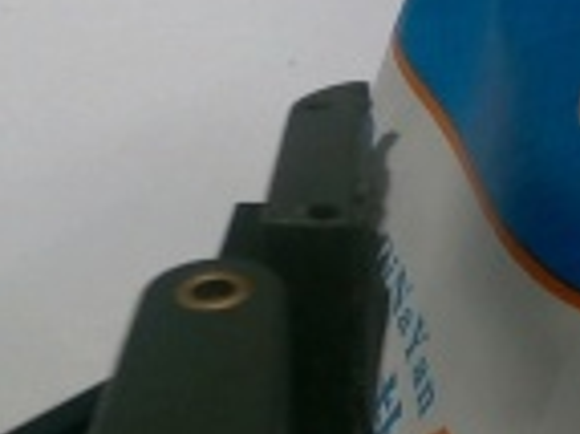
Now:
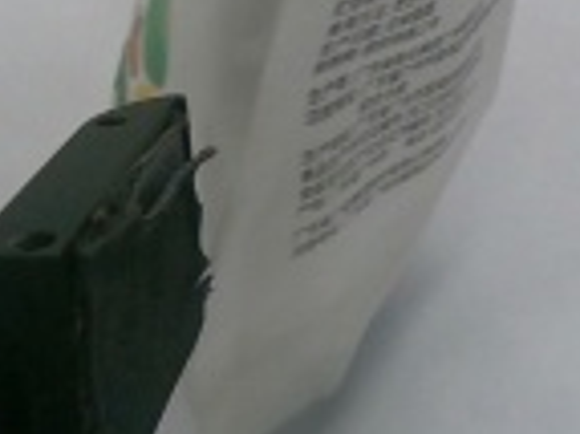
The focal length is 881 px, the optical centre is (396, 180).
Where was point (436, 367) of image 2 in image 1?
out of view
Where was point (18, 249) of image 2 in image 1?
on the gripper
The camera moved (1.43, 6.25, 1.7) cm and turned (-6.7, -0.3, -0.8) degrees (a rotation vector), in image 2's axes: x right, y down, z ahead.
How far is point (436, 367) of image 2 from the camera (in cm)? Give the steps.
Match in image 1: out of view, so can't triangulate
Estimated depth: about 18.0 cm
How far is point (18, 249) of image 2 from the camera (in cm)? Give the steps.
Match in image 1: it moves with the camera, so can't triangulate
Estimated depth: about 7.2 cm
